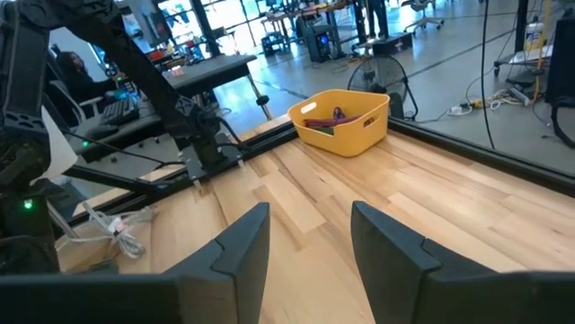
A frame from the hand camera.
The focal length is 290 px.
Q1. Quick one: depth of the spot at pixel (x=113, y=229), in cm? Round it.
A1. ~49 centimeters

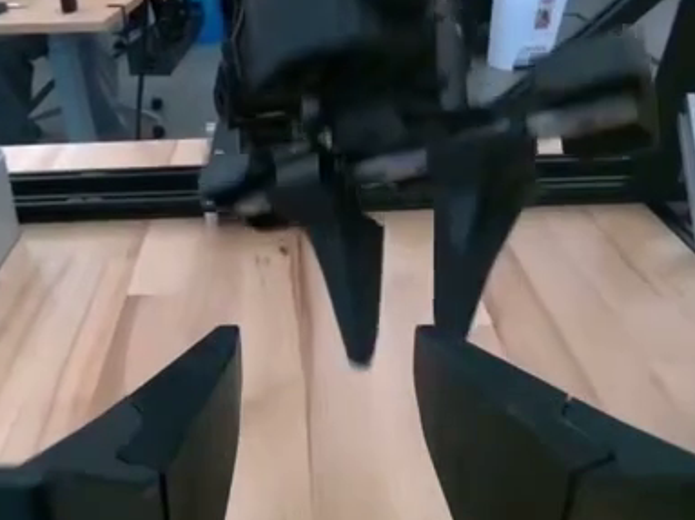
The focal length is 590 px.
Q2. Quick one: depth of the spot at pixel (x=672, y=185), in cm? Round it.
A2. ~58 centimeters

